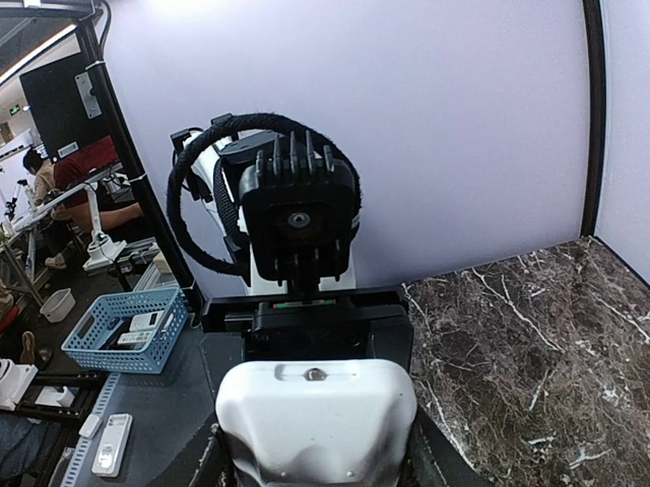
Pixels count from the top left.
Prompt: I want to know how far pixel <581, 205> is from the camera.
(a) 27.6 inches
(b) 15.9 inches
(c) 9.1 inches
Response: (a) 27.6 inches

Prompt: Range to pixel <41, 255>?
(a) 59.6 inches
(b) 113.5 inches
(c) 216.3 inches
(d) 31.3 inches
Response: (b) 113.5 inches

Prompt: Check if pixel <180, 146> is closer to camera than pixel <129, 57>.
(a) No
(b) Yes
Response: (b) Yes

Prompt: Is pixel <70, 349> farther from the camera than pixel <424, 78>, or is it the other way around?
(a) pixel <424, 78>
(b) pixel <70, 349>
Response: (b) pixel <70, 349>

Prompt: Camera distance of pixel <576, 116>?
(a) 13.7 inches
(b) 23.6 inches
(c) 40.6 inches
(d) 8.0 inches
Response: (b) 23.6 inches

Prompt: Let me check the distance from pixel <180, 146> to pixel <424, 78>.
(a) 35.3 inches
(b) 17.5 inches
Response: (b) 17.5 inches

